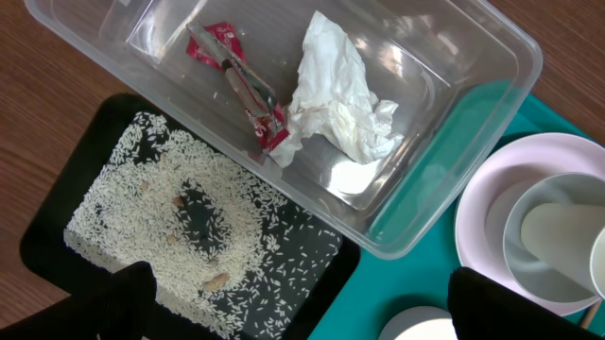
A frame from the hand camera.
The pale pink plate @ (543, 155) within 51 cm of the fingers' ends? Yes.
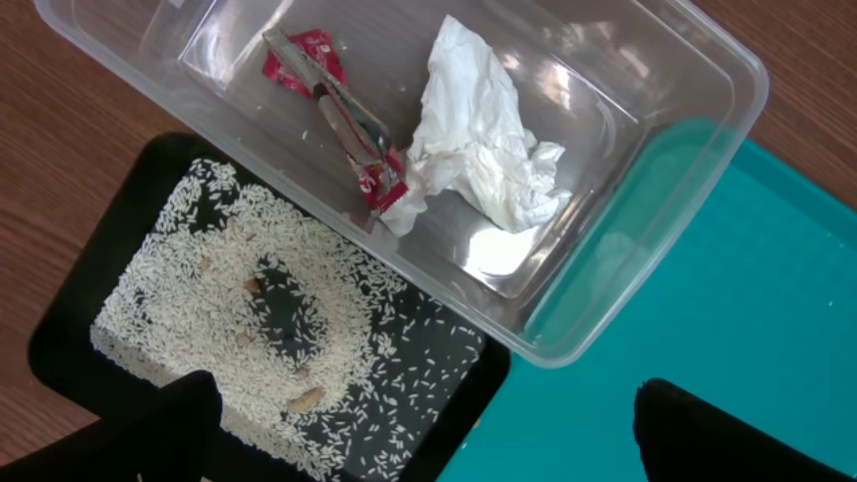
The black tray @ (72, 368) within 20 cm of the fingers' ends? No.
